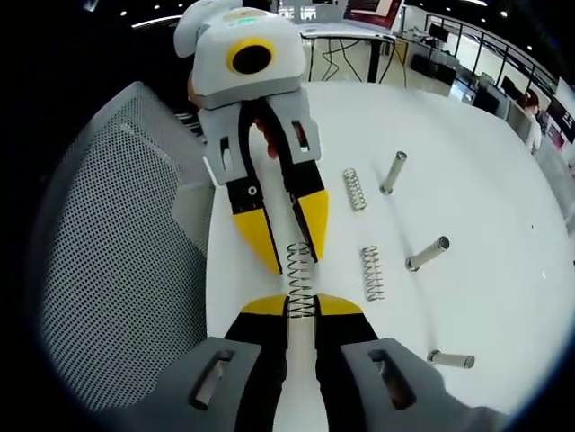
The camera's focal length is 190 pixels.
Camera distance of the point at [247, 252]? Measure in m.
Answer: Somewhere near 0.185 m.
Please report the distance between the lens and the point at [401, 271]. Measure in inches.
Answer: Close to 6.3 in.
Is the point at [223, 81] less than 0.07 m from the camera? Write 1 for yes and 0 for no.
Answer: 0
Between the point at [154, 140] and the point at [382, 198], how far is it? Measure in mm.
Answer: It's about 281 mm.
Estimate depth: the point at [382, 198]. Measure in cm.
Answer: Somewhere near 20.6 cm.
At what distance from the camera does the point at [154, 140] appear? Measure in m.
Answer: Around 0.169 m.
